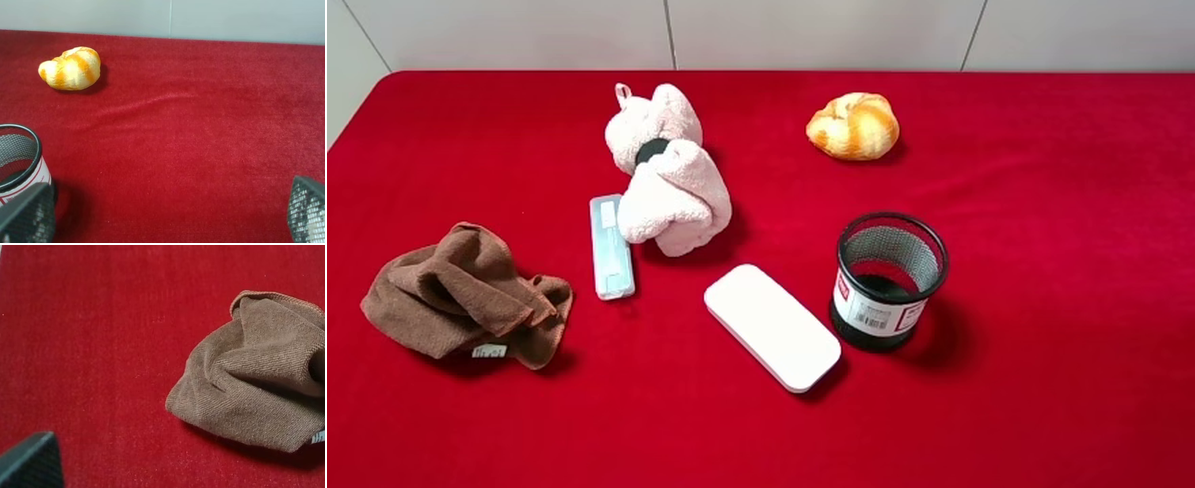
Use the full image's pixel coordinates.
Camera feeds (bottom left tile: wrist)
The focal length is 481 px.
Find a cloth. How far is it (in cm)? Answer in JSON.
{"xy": [286, 381], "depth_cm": 31.0}
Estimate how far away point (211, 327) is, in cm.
43.4
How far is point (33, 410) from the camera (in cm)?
40.3
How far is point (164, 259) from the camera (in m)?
0.481
